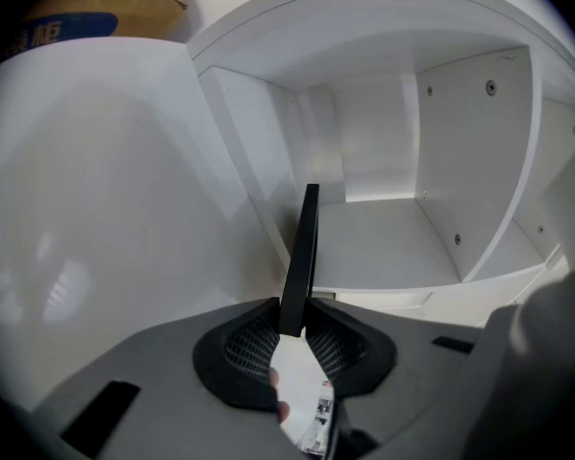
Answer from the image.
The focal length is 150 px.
**camera to the shelf near (x=379, y=241) distance pls
Tell me briefly.**
Looks like 0.227 m.

**Estimate the distance between the camera and the surface at (x=418, y=242). Tell me briefly.**
Around 0.196 m.

**What's the range from the camera to the surface at (x=267, y=160)? Answer in a sentence.**
It's roughly 0.134 m from the lens.

**Which object lies further away from the lens, the surface at (x=310, y=146) or the surface at (x=211, y=223)? Answer in a sentence.**
My answer is the surface at (x=310, y=146).

